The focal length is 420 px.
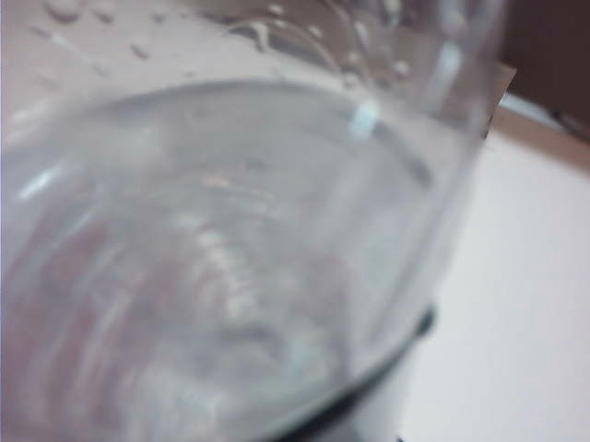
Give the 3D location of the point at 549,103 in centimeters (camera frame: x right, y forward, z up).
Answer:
(29.8, 50.2, 13.9)

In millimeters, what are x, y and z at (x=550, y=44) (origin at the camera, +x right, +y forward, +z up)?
(279, 468, 195)

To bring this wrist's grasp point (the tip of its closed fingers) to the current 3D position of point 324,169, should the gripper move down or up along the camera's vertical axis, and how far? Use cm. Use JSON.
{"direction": "up", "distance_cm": 7.4}

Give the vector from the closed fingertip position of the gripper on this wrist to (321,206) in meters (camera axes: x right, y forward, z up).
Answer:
(0.023, 0.180, 0.046)

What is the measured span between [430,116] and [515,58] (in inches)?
5.83

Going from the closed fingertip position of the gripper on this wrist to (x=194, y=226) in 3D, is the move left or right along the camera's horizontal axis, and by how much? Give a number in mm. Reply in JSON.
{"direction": "left", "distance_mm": 51}

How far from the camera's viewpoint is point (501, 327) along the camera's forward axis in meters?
0.23

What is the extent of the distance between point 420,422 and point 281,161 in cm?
19.3

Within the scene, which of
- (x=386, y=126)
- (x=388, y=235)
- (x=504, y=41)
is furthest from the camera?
(x=504, y=41)

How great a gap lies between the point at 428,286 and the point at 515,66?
379 millimetres

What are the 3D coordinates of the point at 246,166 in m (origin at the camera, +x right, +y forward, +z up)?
(-0.038, 0.293, 0.038)

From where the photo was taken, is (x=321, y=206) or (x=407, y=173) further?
(x=407, y=173)

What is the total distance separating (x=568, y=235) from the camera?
1.104 feet

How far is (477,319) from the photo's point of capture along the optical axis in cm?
23.6

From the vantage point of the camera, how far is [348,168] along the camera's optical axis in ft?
1.06

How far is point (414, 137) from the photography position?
0.40m

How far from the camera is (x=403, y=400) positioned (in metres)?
0.18

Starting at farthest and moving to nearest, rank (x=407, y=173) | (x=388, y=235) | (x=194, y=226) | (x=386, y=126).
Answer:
1. (x=386, y=126)
2. (x=407, y=173)
3. (x=388, y=235)
4. (x=194, y=226)

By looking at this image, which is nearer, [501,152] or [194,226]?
[194,226]

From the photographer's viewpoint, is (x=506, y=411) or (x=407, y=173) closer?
(x=506, y=411)

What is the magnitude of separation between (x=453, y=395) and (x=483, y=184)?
224 millimetres

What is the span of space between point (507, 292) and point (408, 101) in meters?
0.27

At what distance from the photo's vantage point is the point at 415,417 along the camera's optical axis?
0.18 metres

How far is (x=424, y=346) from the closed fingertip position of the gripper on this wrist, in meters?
0.14

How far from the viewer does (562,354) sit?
0.23 meters

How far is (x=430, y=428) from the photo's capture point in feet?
0.58

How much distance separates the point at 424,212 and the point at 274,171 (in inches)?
4.43
